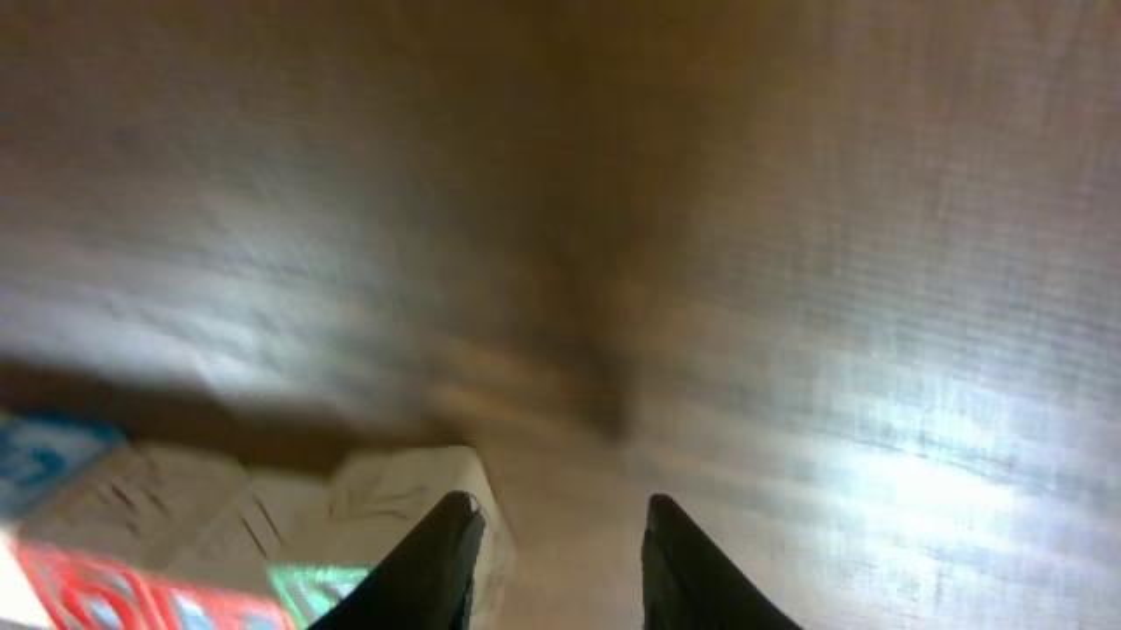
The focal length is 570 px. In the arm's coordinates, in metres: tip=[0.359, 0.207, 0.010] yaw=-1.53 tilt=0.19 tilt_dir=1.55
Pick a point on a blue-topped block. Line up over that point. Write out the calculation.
Blue-topped block: pixel (53, 445)
Where the gripper would land: (572, 457)
Error right in the image ~ -0.122 m
Error up in the image ~ -0.011 m (measured parallel to the ground, though from here the point appears above the landing spot)
Image right, in the arm's axes = (cos(yaw), sin(yaw)) = (cos(-1.53), sin(-1.53)) = (0.041, -0.999)
Image up, in the arm's axes = (-sin(yaw), cos(yaw)) = (0.999, 0.041)
Move = error right * image right + error up * image up = -0.122 * (0.041, -0.999) + (-0.011) * (0.999, 0.041) = (-0.016, 0.121) m
Goal = tip + move = (0.359, 0.207) + (-0.016, 0.121) = (0.343, 0.328) m
Length of the move = sqrt((-0.016)**2 + 0.121**2) = 0.122 m
Lined up to begin with (within 0.02 m)? 0.122 >= 0.02, so no
